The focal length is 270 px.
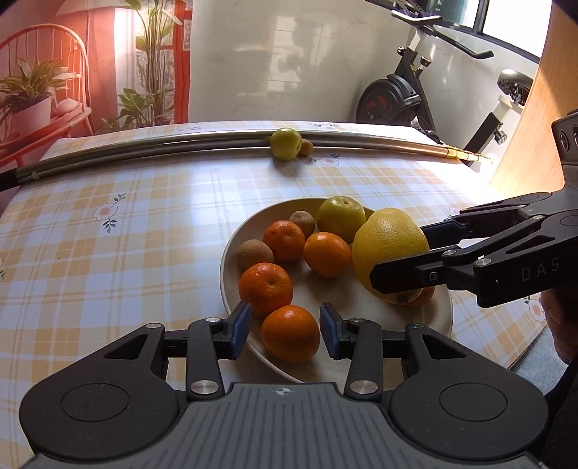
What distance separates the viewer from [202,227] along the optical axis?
10.38 inches

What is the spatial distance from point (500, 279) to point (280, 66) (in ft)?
5.00

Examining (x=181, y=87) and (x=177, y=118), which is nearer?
(x=181, y=87)

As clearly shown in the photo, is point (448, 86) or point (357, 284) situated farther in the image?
point (448, 86)

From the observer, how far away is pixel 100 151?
313 millimetres

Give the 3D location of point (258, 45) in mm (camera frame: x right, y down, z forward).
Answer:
(-133, -1030, 1123)

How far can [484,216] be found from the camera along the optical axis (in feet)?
0.51

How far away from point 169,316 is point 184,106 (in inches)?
45.42

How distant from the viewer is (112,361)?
0.06 m

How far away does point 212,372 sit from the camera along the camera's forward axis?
0.07 m

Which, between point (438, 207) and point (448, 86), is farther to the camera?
point (448, 86)

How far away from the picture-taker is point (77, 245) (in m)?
0.22

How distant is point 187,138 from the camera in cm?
35.5

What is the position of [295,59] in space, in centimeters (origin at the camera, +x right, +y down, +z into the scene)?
(6.2, -101.4, 123.7)

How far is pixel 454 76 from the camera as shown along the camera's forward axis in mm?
1016

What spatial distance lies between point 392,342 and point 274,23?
151.8 cm

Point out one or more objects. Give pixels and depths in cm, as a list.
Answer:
- metal rod (145, 144): 33.5 cm
- plate (231, 249): 21.2 cm
- green apple (285, 143): 35.8 cm
- small brown fruit (307, 147): 39.1 cm
- mandarin (291, 333): 15.4 cm
- tabletop (126, 223): 25.0 cm

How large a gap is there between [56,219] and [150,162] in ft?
0.52
